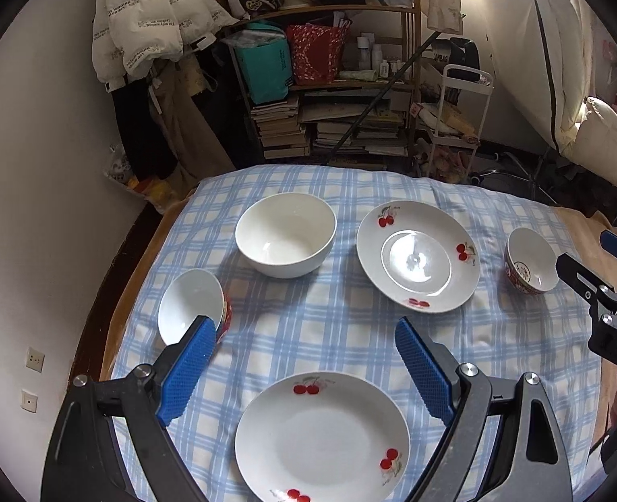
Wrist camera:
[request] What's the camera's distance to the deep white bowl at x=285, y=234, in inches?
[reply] 15.0
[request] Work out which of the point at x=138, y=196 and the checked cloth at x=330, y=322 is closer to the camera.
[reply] checked cloth at x=330, y=322
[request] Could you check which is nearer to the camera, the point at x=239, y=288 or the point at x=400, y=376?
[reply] point at x=400, y=376
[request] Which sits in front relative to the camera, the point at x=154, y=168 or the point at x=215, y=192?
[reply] point at x=215, y=192
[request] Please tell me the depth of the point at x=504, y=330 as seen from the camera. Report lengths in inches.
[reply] 9.8
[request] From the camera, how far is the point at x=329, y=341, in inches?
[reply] 11.4
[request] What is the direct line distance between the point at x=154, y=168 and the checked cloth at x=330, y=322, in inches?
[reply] 37.3
